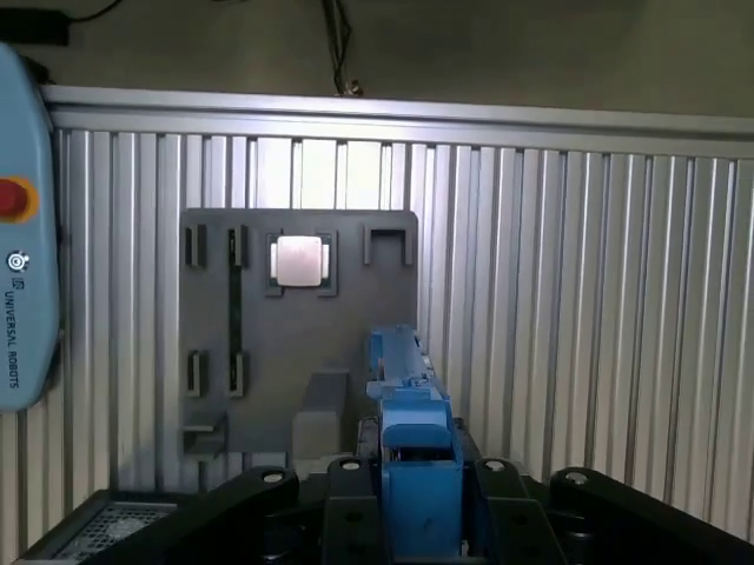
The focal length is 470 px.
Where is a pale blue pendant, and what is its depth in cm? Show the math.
Position in the image: (22, 236)
Endpoints: (30, 77), (30, 405)
Apparent size = 405 − 77 = 328 px
Real size ≈ 26.6 cm
Depth = focal length × real size ÷ apparent size = 470 × 26.6 ÷ 328 = 38.1 cm
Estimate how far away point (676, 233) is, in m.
0.424
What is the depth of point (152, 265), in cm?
40.5
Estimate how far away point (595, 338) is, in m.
0.427
